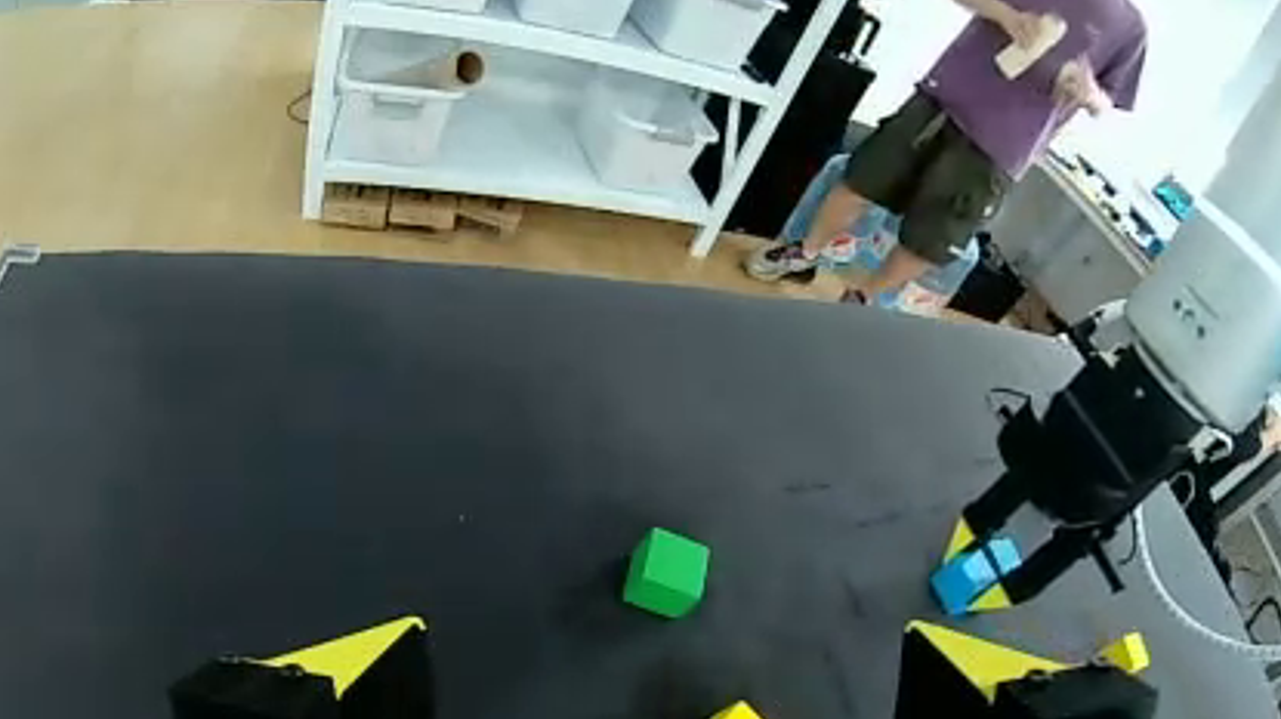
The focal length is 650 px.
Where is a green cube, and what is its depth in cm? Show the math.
Location: (668, 569)
Opposite edges: (653, 615), (681, 533)
Apparent span = √((681 - 653)² + (615 - 533)²) = 87 px
Physical span ≈ 4.2 cm
Depth = focal length · physical span / apparent span = 650 · 4.2 / 87 = 31.4 cm
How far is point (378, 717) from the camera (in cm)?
8.4
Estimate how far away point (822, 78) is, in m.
1.651
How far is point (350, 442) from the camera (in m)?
0.297
